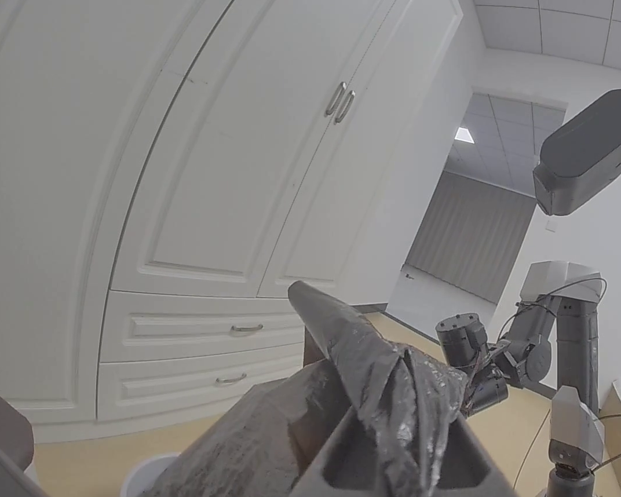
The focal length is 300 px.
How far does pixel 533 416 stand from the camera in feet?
4.586

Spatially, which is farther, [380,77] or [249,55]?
[380,77]

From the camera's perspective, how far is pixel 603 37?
4.054 feet

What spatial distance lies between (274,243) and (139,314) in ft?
1.270

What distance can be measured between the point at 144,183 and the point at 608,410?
8.666 ft

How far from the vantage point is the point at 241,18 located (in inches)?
20.81

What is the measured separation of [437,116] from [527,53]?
1229 millimetres

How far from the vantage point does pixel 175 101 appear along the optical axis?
539 millimetres

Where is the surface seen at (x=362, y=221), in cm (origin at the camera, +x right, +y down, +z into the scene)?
(19.1, -9.9, 110.4)

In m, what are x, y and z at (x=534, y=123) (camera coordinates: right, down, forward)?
(2.870, -1.658, 2.971)

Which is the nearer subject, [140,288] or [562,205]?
[562,205]

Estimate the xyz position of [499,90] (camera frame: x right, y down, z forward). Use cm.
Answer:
(169.4, -149.1, 217.6)

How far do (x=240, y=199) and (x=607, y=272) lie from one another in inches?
94.54

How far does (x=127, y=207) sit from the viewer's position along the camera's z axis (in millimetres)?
568

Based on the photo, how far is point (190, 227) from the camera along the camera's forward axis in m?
0.678

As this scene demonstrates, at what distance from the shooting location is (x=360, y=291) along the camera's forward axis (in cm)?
247.4

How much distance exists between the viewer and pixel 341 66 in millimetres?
742

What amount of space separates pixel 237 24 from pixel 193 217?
41.4cm

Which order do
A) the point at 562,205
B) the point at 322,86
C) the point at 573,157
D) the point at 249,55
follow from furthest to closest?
the point at 322,86 → the point at 249,55 → the point at 562,205 → the point at 573,157

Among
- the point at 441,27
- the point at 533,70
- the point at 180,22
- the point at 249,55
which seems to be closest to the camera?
the point at 180,22

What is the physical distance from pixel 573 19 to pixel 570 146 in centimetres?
274.1

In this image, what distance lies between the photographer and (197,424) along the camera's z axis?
894 mm

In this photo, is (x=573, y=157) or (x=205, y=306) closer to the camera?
(x=573, y=157)
